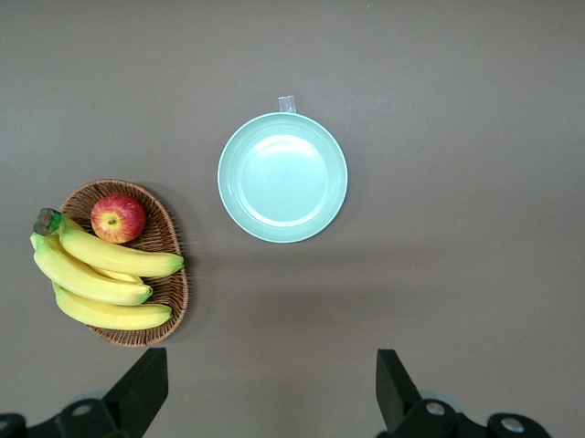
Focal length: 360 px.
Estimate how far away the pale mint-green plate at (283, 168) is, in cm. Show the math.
Physical size ≈ 19.7 cm
Edges: (282, 112), (282, 242)
Apparent size = 242 - 112 = 130 px
Distance = focal length · physical size / apparent size = 360 · 19.7 / 130 = 54.6 cm
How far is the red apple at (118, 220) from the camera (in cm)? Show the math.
Physical size ≈ 7.4 cm
Edges: (118, 194), (118, 243)
Apparent size = 243 - 194 = 49 px
Distance = focal length · physical size / apparent size = 360 · 7.4 / 49 = 54.4 cm
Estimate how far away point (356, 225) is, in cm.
56.2
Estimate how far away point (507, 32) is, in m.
0.509
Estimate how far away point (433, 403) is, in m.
0.106
